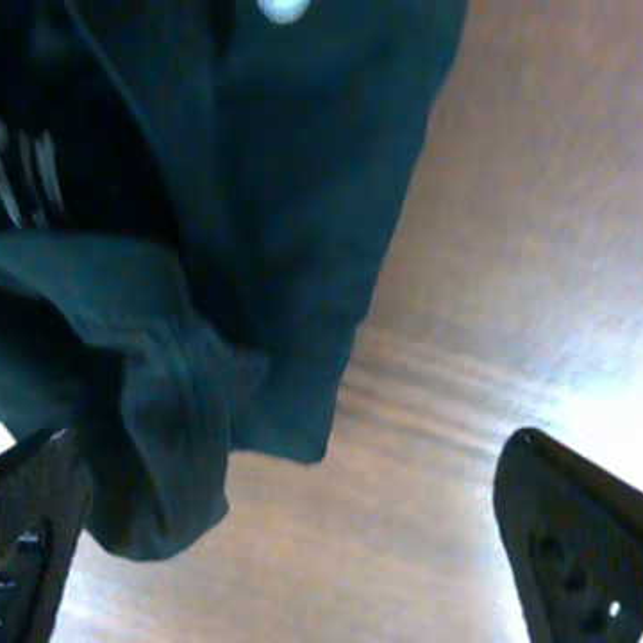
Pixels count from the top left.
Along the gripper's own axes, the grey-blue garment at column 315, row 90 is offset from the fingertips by 0.3 inches right, 2.4 inches up and 4.3 inches forward.
